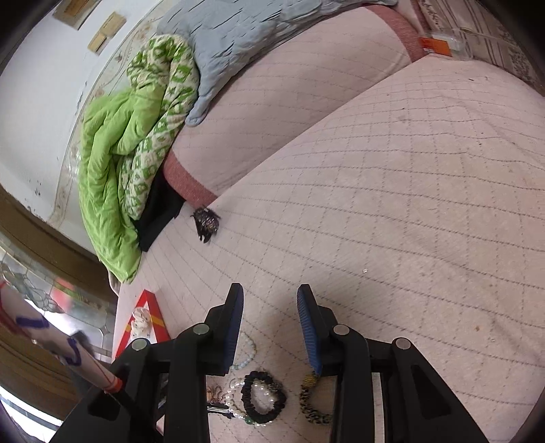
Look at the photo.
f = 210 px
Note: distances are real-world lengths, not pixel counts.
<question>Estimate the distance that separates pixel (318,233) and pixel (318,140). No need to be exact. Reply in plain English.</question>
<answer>They're about 200 mm apart.</answer>
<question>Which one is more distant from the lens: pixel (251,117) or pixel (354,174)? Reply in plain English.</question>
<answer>The farther one is pixel (251,117).</answer>
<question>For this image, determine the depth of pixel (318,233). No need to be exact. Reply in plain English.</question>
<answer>Pixel (318,233) sits about 245 mm away.</answer>
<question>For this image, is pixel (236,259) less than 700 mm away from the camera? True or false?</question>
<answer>True</answer>
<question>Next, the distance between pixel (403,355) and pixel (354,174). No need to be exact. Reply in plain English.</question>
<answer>About 238 mm.</answer>
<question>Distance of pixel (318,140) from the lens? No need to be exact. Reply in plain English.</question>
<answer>345 mm.</answer>
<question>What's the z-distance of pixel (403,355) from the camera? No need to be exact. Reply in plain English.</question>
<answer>Depth: 57 mm.</answer>
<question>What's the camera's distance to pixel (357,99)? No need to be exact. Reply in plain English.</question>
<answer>About 339 mm.</answer>
